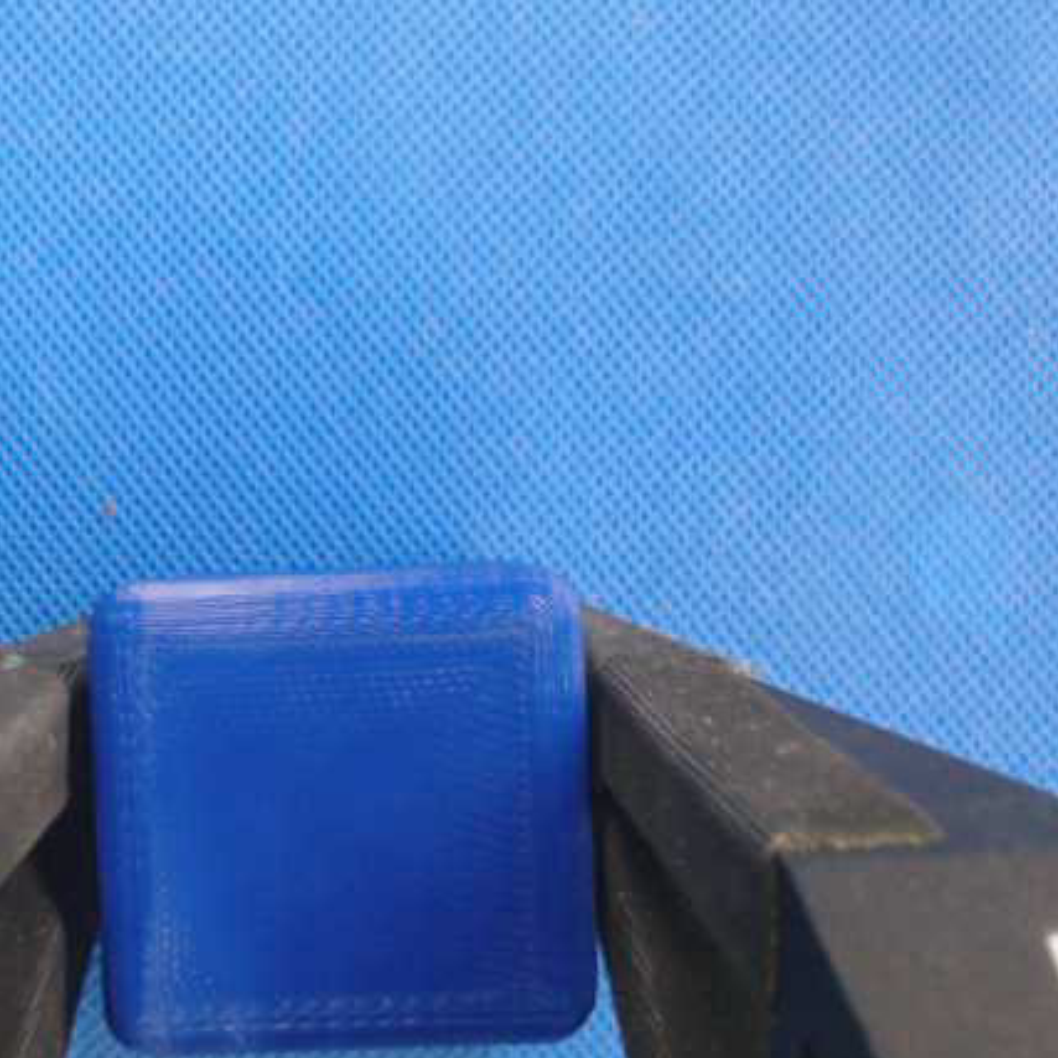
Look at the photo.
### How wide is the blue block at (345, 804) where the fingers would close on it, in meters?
0.041 m

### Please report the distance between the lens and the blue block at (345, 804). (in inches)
5.2 in

